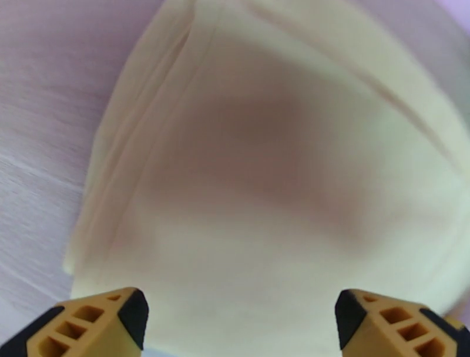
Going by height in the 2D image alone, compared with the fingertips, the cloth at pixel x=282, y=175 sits higher.
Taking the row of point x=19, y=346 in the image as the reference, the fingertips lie above it.
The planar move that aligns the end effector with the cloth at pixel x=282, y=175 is 2 cm right and 2 cm up.
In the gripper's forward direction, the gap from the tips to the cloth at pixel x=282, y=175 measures 7 cm.
